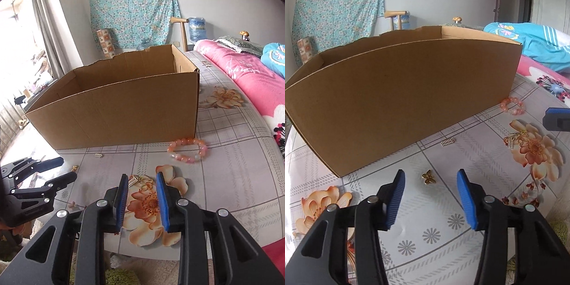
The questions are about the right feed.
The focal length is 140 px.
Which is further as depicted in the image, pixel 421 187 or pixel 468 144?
pixel 468 144

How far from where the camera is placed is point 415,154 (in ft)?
0.522

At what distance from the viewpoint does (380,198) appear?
7.9 centimetres

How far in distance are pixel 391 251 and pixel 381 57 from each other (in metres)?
0.150

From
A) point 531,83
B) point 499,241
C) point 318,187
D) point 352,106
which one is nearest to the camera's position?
point 499,241

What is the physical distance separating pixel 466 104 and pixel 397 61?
4.27 inches

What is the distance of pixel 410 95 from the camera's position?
0.382 feet

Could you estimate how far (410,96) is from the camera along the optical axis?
0.117 m

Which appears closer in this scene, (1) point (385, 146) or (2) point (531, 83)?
(1) point (385, 146)

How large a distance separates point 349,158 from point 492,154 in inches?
6.19

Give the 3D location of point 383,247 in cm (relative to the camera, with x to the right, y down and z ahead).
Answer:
(-3.9, 9.1, 9.4)

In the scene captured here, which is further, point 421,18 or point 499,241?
point 421,18

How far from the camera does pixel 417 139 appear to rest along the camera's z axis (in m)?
0.169

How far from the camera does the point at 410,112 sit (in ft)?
0.428

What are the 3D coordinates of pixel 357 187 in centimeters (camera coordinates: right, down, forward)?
(-7.4, 4.8, 13.2)

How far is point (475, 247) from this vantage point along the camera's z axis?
0.299 feet

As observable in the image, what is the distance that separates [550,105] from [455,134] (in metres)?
0.228

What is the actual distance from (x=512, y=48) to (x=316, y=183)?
307 mm

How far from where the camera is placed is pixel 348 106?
9.2 centimetres

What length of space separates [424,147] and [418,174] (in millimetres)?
35

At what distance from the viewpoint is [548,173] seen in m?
0.129

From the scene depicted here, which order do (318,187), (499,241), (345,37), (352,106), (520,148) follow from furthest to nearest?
(345,37) → (520,148) → (318,187) → (352,106) → (499,241)

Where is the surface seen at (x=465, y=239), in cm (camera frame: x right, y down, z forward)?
(3.2, 8.4, 9.8)
